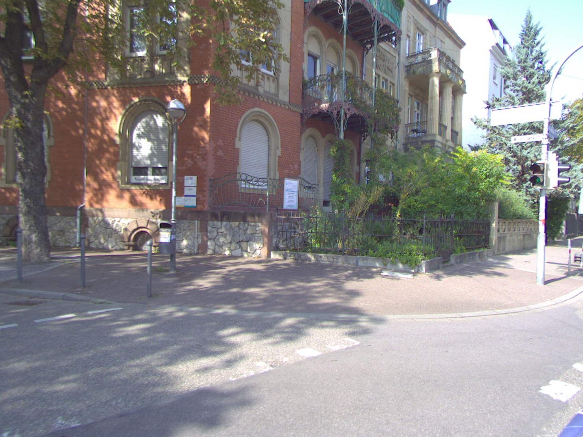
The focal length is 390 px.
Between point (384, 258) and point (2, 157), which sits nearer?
point (384, 258)

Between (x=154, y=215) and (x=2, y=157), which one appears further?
(x=2, y=157)

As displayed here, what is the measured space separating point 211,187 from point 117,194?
3.16 meters

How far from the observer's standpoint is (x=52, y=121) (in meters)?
12.9

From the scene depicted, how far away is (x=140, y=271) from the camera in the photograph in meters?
8.51

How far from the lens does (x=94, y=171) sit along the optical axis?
1252cm

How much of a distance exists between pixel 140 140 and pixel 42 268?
5.31 m

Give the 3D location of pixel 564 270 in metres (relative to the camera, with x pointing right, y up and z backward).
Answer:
(7.91, -1.44, -11.57)

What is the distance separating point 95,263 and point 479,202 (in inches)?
509

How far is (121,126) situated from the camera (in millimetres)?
12340

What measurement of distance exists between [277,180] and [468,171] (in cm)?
765

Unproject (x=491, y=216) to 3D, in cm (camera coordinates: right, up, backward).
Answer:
(748, 7, -1483)

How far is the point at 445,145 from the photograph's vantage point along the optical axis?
2177 centimetres

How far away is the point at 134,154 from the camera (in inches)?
494

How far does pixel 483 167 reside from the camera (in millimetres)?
14095

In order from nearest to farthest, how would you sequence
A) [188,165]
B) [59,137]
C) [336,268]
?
[336,268] < [188,165] < [59,137]

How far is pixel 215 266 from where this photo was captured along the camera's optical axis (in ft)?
31.0

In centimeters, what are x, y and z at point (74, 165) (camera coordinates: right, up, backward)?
(-726, 170, -1280)

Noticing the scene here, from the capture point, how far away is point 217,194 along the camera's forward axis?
11918mm

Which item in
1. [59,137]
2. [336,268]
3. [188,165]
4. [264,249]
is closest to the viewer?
[336,268]

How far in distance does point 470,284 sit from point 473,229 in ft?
20.9

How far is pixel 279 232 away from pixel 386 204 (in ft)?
19.9

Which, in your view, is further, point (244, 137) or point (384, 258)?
point (244, 137)
